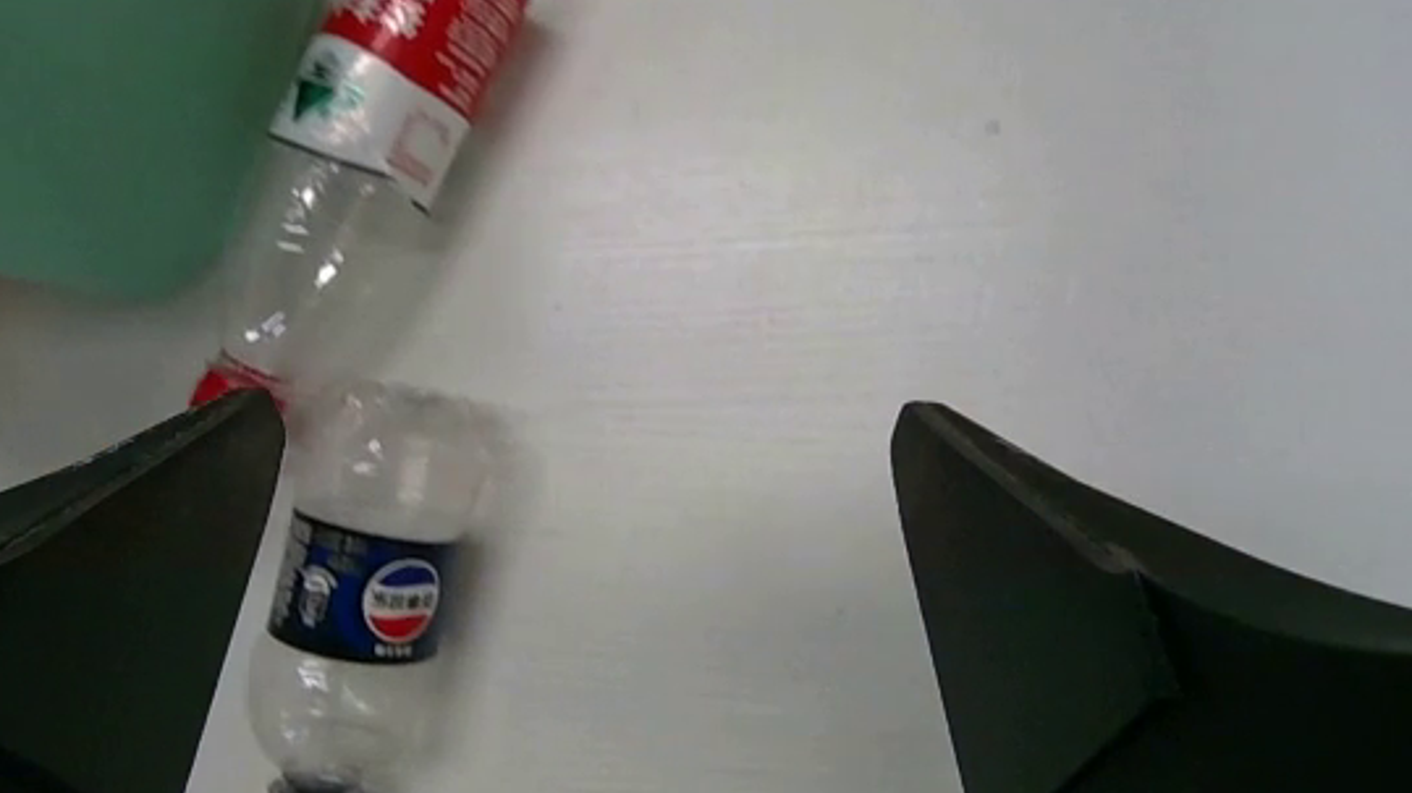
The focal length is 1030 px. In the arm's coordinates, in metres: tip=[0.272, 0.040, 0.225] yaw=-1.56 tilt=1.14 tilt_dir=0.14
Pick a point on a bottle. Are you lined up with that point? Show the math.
Bottle: at (383, 98)
Where the gripper would land, going straight down: (771, 501)
Offset right in the picture ≈ -0.120 m
Offset up in the picture ≈ 0.132 m
Picture right, in the arm's axes = (cos(yaw), sin(yaw)) = (cos(-1.56), sin(-1.56)) = (0.011, -1.000)
Picture up, in the arm's axes = (-sin(yaw), cos(yaw)) = (1.000, 0.011)
Move = offset right × picture right + offset up × picture up = -0.120 × (0.011, -1.000) + 0.132 × (1.000, 0.011) = (0.131, 0.121) m
Goal = tip + move = (0.272, 0.040) + (0.131, 0.121) = (0.403, 0.161) m
Length of the move = √(0.131² + 0.121²) = 0.178 m
Lined up (within 0.02 m)? 0.178 ≥ 0.02, so no
